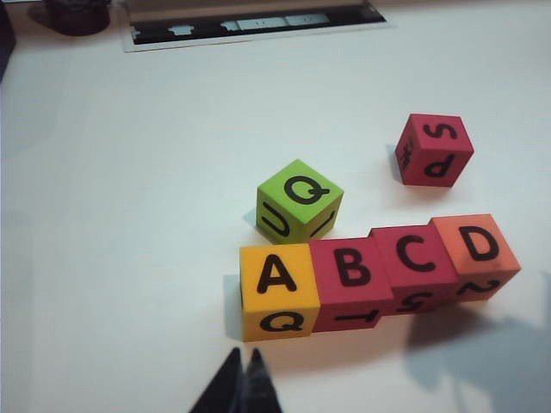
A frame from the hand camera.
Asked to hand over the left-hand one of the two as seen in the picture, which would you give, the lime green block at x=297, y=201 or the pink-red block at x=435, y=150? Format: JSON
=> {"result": "the lime green block"}
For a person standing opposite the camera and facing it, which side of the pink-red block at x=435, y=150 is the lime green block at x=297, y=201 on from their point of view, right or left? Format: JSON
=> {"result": "right"}
